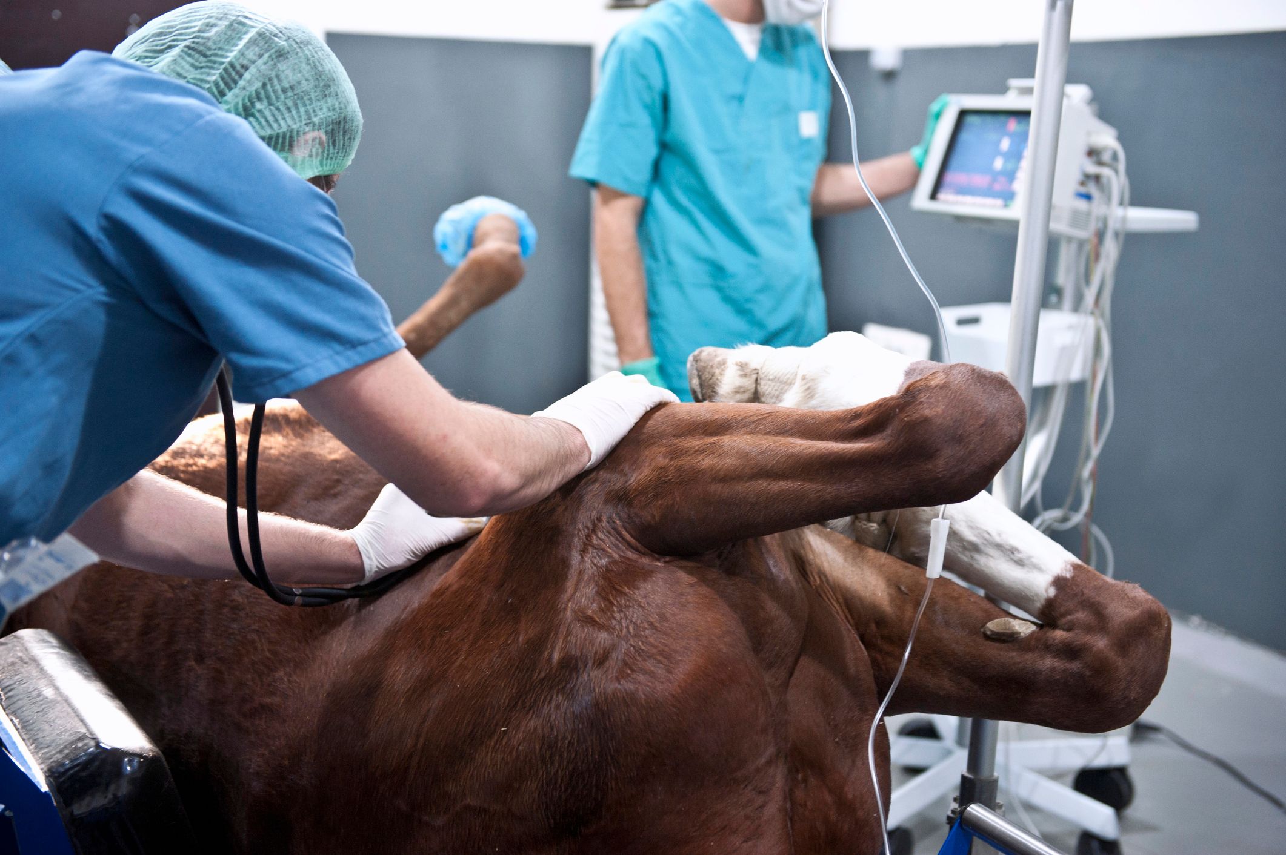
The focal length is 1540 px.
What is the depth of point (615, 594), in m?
1.733
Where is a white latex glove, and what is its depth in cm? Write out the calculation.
Position in the image: (607, 410)
Endpoints: (534, 418), (666, 389)
Size in pixels = √((666 - 534)² + (418 - 389)²) = 135 px
Physical size ≈ 15.5 cm
Distance from the camera = focal length · physical size / size in pixels = 1540 · 15.5 / 135 = 176.8 cm
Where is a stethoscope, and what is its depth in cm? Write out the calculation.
Position in the image: (251, 522)
Endpoints: (215, 381), (325, 605)
Size in pixels = √((325 - 215)² + (605 - 381)²) = 250 px
Physical size ≈ 27.6 cm
Distance from the camera = focal length · physical size / size in pixels = 1540 · 27.6 / 250 = 170.0 cm
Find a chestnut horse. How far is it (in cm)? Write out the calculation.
Position in the image: (608, 642)
Endpoints: (22, 619), (1156, 603)
Size in pixels = √((1156 - 22)² + (619 - 603)²) = 1134 px
Physical size ≈ 132.0 cm
Distance from the camera = focal length · physical size / size in pixels = 1540 · 132.0 / 1134 = 179.3 cm
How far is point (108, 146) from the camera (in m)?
1.405
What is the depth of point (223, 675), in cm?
196.6
